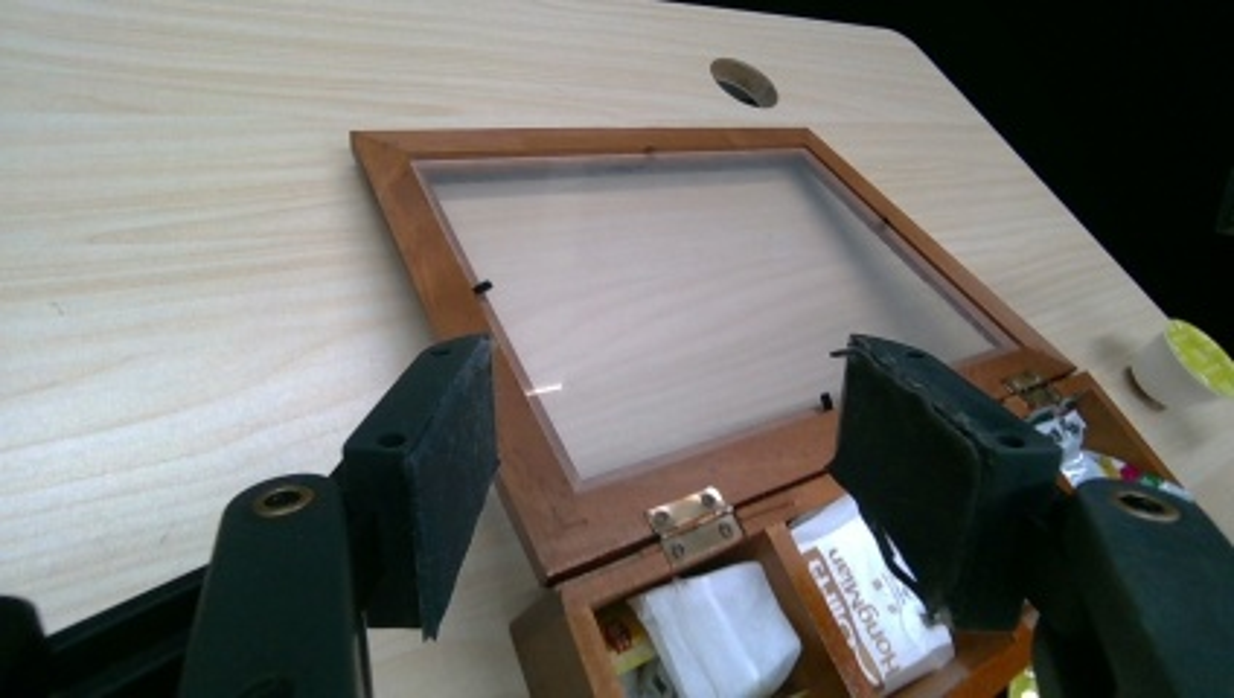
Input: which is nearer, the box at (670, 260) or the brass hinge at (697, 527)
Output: brass hinge
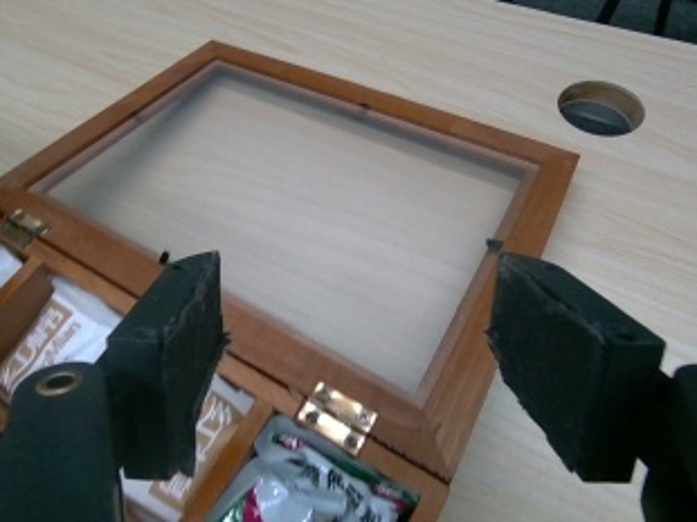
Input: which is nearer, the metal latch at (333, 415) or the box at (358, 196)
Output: metal latch
